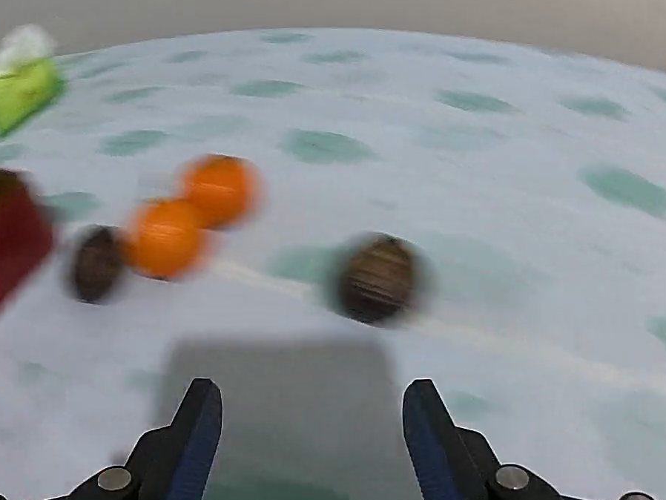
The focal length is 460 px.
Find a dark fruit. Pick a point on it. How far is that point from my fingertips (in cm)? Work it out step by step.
Where the fingertips would meet: pixel (314, 399), depth ≈ 12.9 cm
Dark fruit: pixel (377, 278), depth ≈ 17.4 cm
Ahead = object depth - fingertip depth = 17.4 - 12.9 = 4.5 cm
Right of the fingertips ≈ 2.5 cm
Down from the fingertips ≈ -3.5 cm
Straight-line distance = sqrt(ahead^2 + right^2 + down^2) = sqrt(4.5^2 + 2.5^2 + (-3.5)^2) = 6.2 cm
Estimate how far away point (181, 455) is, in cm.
8.4
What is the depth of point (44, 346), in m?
0.193
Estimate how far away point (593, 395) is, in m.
0.147
